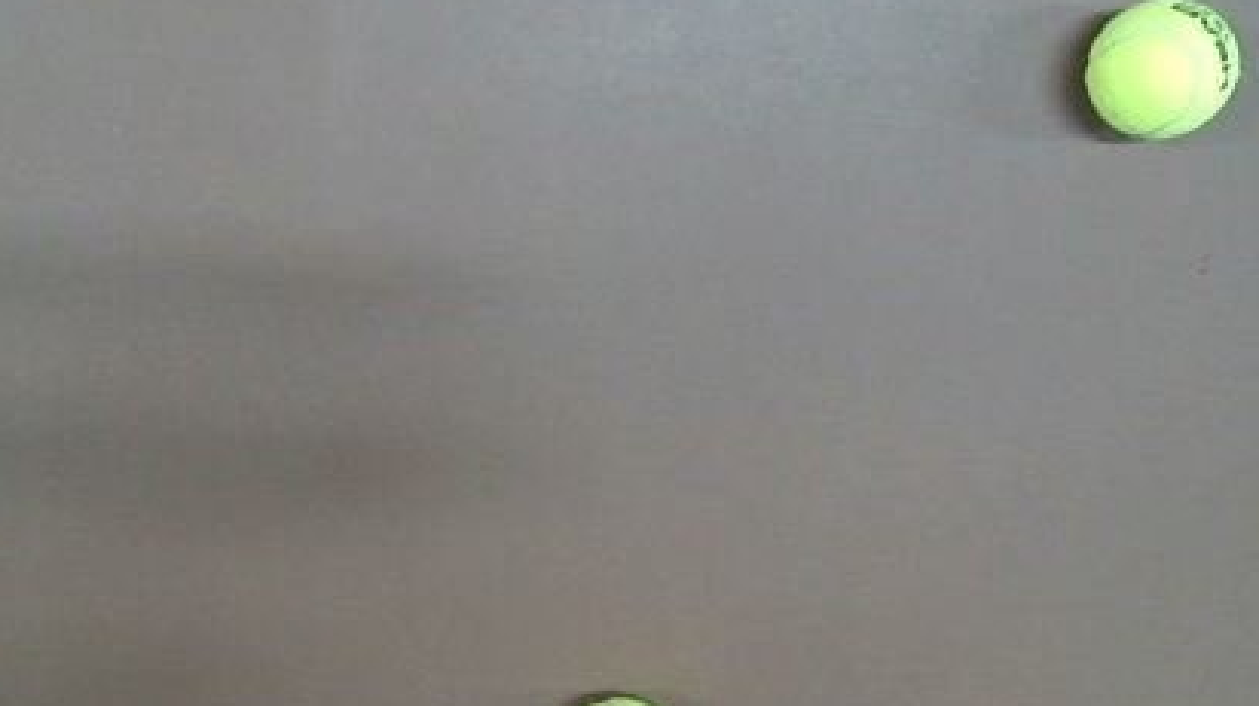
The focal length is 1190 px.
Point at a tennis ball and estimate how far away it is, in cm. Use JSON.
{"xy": [1162, 62], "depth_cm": 55.0}
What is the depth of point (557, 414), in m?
0.641
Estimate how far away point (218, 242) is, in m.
0.619
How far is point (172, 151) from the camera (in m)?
0.608
